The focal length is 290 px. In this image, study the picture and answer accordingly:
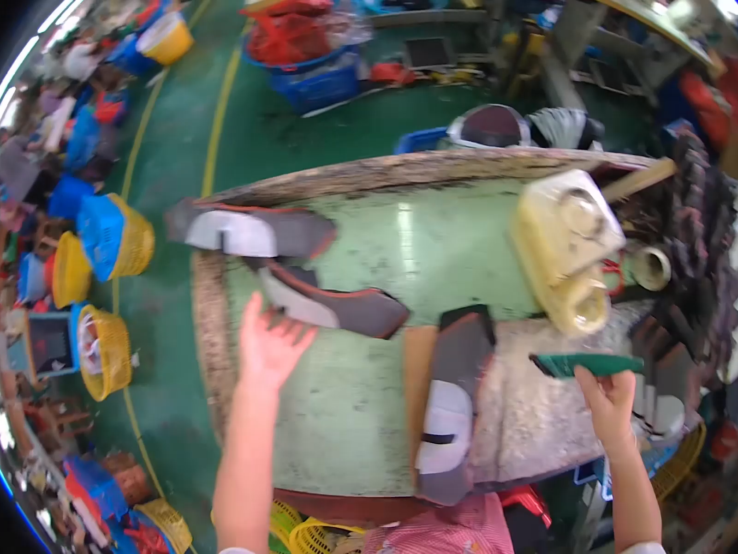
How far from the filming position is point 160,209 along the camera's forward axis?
4.153ft

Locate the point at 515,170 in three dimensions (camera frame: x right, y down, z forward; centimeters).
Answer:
(22.2, -16.4, 37.7)

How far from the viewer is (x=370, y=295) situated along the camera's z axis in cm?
38.1

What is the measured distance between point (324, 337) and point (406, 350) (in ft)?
0.43

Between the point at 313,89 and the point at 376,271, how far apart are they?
1.13 m

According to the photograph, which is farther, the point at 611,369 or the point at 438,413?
the point at 438,413

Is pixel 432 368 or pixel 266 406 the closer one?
pixel 266 406

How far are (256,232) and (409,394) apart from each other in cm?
32.0

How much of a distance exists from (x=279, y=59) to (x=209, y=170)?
0.74 meters

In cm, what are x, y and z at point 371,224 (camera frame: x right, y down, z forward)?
(0.4, -8.0, 43.7)

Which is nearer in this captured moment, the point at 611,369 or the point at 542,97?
the point at 611,369

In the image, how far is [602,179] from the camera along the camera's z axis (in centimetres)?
31.0

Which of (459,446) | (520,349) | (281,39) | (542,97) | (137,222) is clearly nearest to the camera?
(459,446)

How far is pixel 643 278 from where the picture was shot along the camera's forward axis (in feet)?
1.07

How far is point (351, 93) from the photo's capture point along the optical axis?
1189 millimetres

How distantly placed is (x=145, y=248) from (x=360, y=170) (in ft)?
5.17

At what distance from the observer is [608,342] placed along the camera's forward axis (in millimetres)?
329

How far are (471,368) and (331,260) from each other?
0.26 m

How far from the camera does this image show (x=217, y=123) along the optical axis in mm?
1319

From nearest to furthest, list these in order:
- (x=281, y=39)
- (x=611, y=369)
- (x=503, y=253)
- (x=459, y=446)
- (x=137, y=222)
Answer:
1. (x=611, y=369)
2. (x=459, y=446)
3. (x=503, y=253)
4. (x=281, y=39)
5. (x=137, y=222)

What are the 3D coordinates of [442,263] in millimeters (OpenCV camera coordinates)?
(110, -20, 419)

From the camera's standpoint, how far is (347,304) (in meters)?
0.39

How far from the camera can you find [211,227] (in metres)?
0.38
